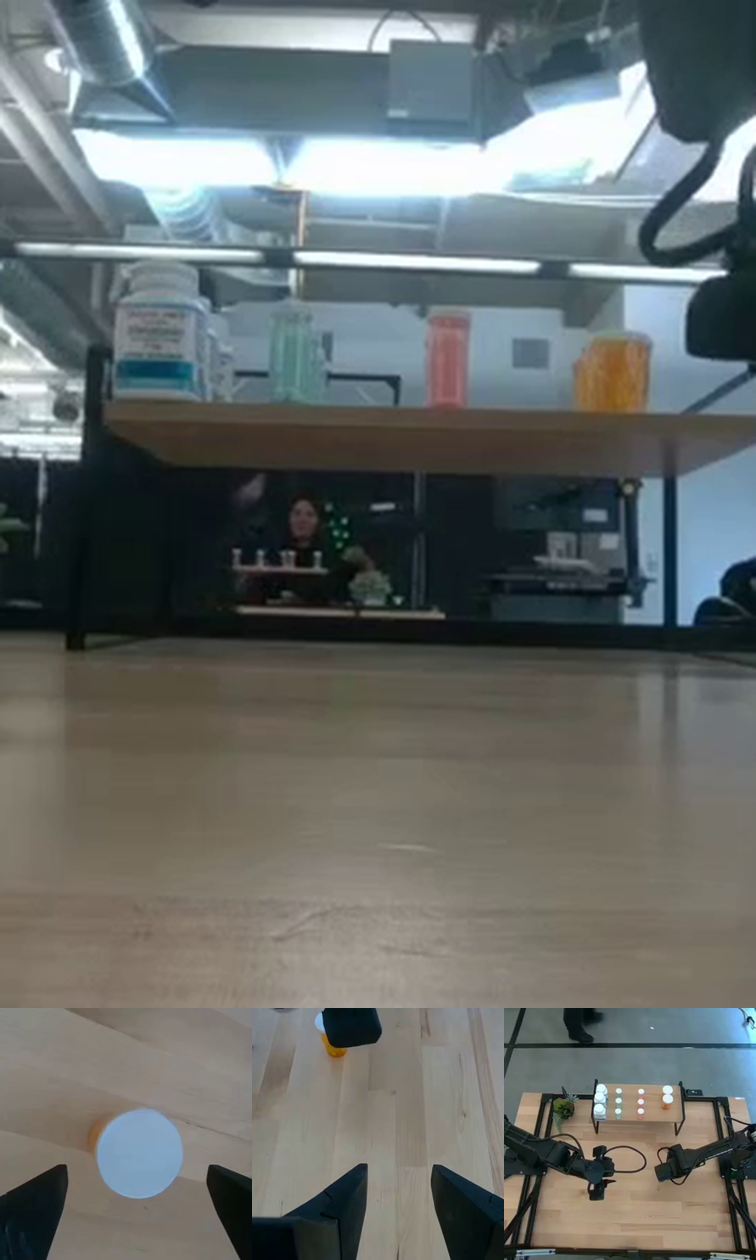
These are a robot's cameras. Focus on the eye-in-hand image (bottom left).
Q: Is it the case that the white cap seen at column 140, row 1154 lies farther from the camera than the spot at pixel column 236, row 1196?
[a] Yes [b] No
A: [a]
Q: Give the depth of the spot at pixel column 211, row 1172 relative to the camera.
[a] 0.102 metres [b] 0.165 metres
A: [a]
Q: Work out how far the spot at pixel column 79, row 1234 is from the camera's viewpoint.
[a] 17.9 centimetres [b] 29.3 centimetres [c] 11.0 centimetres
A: [a]
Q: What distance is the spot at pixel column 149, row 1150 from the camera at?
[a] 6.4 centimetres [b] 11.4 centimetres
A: [b]
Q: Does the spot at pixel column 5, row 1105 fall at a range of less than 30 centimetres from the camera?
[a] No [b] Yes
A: [b]
